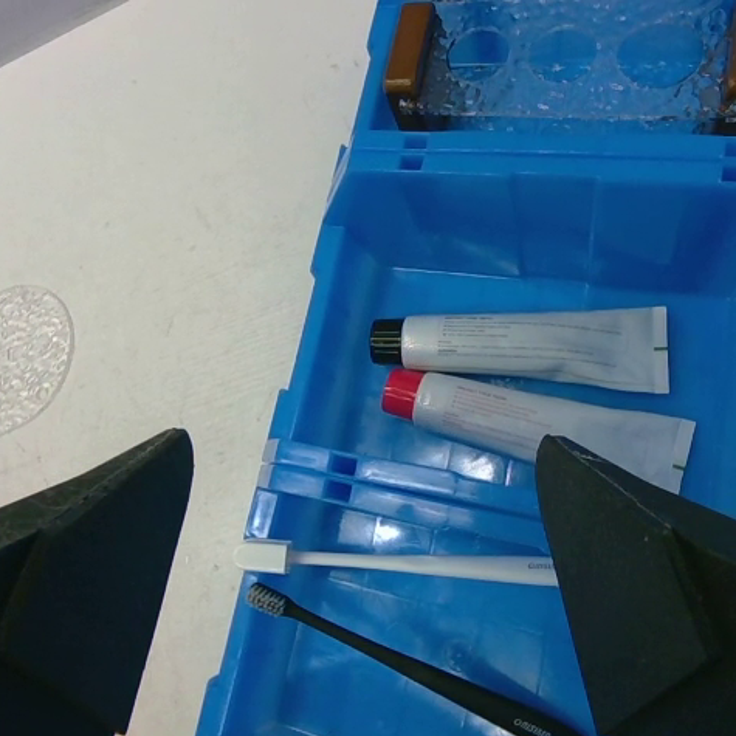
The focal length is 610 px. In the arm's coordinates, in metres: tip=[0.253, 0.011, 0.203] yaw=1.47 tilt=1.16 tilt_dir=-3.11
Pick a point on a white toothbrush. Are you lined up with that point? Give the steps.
White toothbrush: pixel (264, 557)
Going straight down, the gripper lands at: (438, 481)
Error right in the picture ≈ -0.092 m
Error up in the picture ≈ -0.030 m
Picture right, in the arm's axes = (cos(yaw), sin(yaw)) = (cos(1.47), sin(1.47)) = (0.101, 0.995)
Picture up, in the arm's axes = (-sin(yaw), cos(yaw)) = (-0.995, 0.101)
Move = error right × picture right + error up × picture up = -0.092 × (0.101, 0.995) + (-0.030) × (-0.995, 0.101) = (0.021, -0.095) m
New position = tip + move = (0.253, 0.011) + (0.021, -0.095) = (0.274, -0.084) m
Distance to move = √(0.021² + (-0.095)²) = 0.097 m
Lined up (within 0.02 m)? 0.097 ≥ 0.02, so no
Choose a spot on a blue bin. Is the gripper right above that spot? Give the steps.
Blue bin: pixel (729, 240)
Going straight down, the gripper lands at: (438, 481)
Error right in the picture ≈ 0.129 m
Error up in the picture ≈ 0.109 m
Picture right, in the arm's axes = (cos(yaw), sin(yaw)) = (cos(1.47), sin(1.47)) = (0.101, 0.995)
Picture up, in the arm's axes = (-sin(yaw), cos(yaw)) = (-0.995, 0.101)
Move = error right × picture right + error up × picture up = 0.129 × (0.101, 0.995) + 0.109 × (-0.995, 0.101) = (-0.095, 0.139) m
New position = tip + move = (0.253, 0.011) + (-0.095, 0.139) = (0.158, 0.150) m
Distance to move = √((-0.095)² + 0.139²) = 0.168 m
Lined up (within 0.02 m)? 0.168 ≥ 0.02, so no
